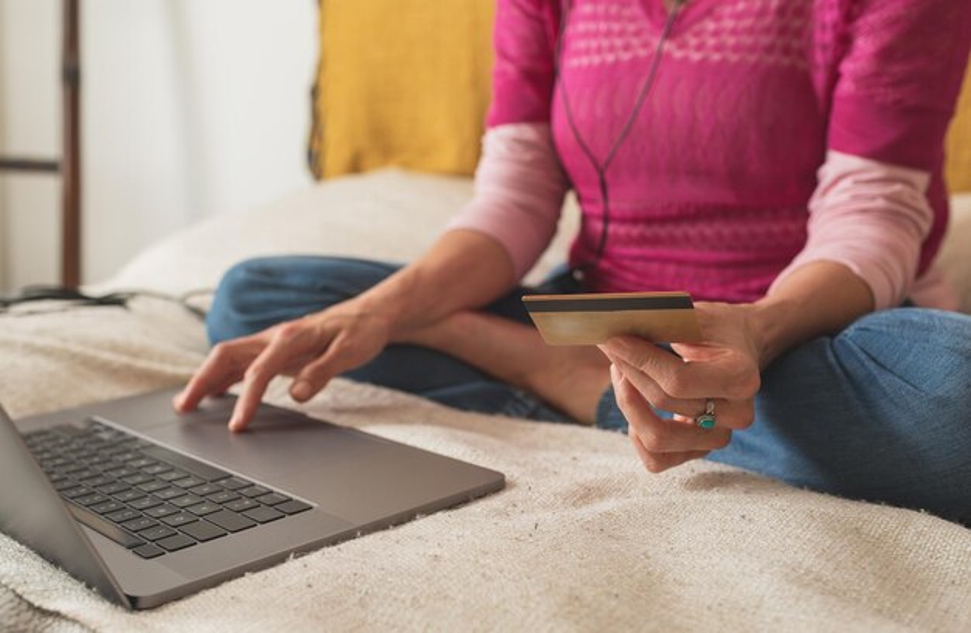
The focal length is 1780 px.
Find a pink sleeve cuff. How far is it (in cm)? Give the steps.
Location: (869, 224)
Endpoints: (852, 155), (888, 306)
Size in the image = sqrt((888 - 852)^2 + (306 - 155)^2) = 155 px
Physical size ≈ 9.7 cm
Depth = focal length * physical size / size in the image = 1780 * 9.7 / 155 = 111.4 cm
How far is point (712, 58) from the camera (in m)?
1.187
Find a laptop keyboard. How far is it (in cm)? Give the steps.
Location: (151, 491)
Endpoints: (27, 444), (306, 509)
Size in the image = sqrt((306 - 27)^2 + (509 - 444)^2) = 286 px
Physical size ≈ 15.5 cm
Depth = focal length * physical size / size in the image = 1780 * 15.5 / 286 = 96.5 cm
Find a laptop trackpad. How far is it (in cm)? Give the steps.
Location: (259, 442)
Endpoints: (141, 432), (357, 452)
Size in the image = sqrt((357 - 141)^2 + (452 - 432)^2) = 217 px
Physical size ≈ 13.0 cm
Depth = focal length * physical size / size in the image = 1780 * 13.0 / 217 = 106.6 cm
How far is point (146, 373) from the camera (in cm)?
124.8
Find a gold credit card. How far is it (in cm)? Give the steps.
Location: (615, 317)
Endpoints: (529, 315), (697, 320)
Size in the image = sqrt((697 - 529)^2 + (320 - 315)^2) = 168 px
Physical size ≈ 8.1 cm
Depth = focal length * physical size / size in the image = 1780 * 8.1 / 168 = 85.8 cm
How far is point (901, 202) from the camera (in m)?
1.126
